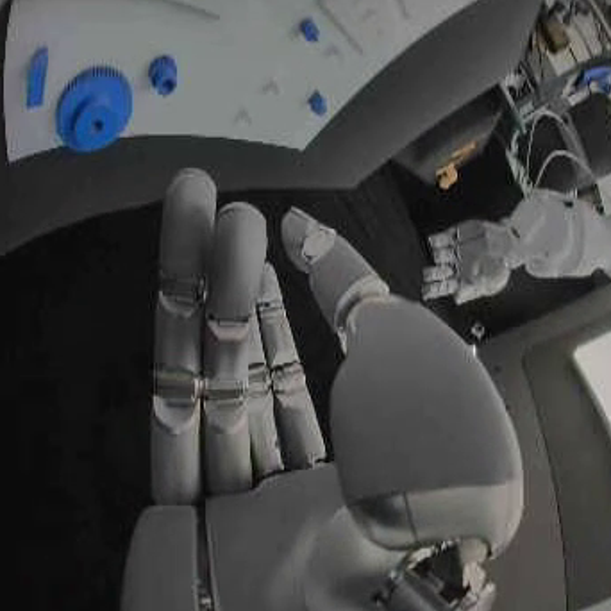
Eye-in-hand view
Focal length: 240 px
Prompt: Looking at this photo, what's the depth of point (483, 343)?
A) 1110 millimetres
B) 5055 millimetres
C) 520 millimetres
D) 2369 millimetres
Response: D

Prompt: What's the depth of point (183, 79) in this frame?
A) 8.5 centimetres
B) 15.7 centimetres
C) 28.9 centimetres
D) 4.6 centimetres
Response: B

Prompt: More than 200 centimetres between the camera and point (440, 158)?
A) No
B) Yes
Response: A

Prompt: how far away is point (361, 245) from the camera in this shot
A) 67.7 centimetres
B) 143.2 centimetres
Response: B

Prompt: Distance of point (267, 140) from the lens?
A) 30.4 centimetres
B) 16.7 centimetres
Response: A

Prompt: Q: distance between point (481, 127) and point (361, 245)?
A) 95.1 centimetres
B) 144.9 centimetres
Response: A

